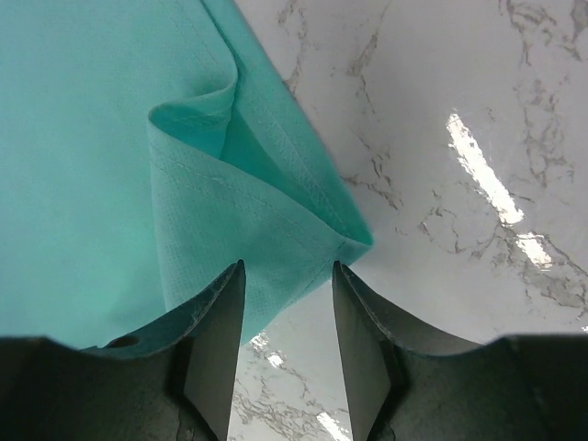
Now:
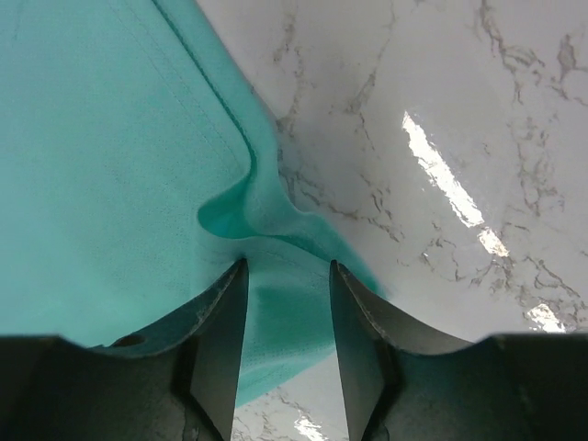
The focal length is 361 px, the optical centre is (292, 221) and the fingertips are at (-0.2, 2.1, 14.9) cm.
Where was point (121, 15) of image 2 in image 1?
out of view
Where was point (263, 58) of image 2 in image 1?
[268, 19]
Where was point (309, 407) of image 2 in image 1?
[305, 375]
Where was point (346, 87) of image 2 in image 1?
[348, 49]
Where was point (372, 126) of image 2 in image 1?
[373, 89]
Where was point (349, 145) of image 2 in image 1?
[350, 108]
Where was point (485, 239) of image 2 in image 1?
[487, 210]
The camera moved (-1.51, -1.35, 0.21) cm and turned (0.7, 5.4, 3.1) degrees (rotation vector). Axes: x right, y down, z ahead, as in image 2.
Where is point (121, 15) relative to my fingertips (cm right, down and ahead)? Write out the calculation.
In image 1: out of view, so can't triangulate
Depth ≈ 13.5 cm
Right of the camera = (x - centre x) * depth / focal length = (121 - 292) * 13.5 / 361 = -6.4 cm
Down from the camera = (y - centre y) * depth / focal length = (15 - 221) * 13.5 / 361 = -7.7 cm
From the fingertips = (right, down, depth) - fingertips = (-6.4, -7.7, 13.5) - (-0.2, 2.1, 14.9) = (-6.2, -9.8, -1.4) cm
If I closed now, would that point be between the fingertips? no
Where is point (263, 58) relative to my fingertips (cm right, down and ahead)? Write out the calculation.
In image 1: (268, 19)
Lens distortion: small
Corrected for the turn = (268, 19) rotated by (-0.7, -5.4, -3.1) degrees = (223, 25)
Parallax in x = 223 - 263 = -40 px
Pixels from centre = 223 - 292 = -69 px
Depth = (focal length * move right - pixels from centre * move ahead) / parallax = (361 * (-1.51) - (-69) * 0.21) / (-40) = (-545.11 - (-14.49)) / (-40) = -530.62 / (-40) = 13.3 cm
Right of the camera = (x - centre x) * depth / focal length = (263 - 292) * 13.3 / 361 = -1.1 cm
Down from the camera = (y - centre y) * depth / focal length = (58 - 221) * 13.3 / 361 = -6.0 cm
From the fingertips = (right, down, depth) - fingertips = (-1.1, -6.0, 13.3) - (-0.2, 2.1, 14.9) = (-0.9, -8.1, -1.6) cm
If I closed now, would that point be between the fingertips? no
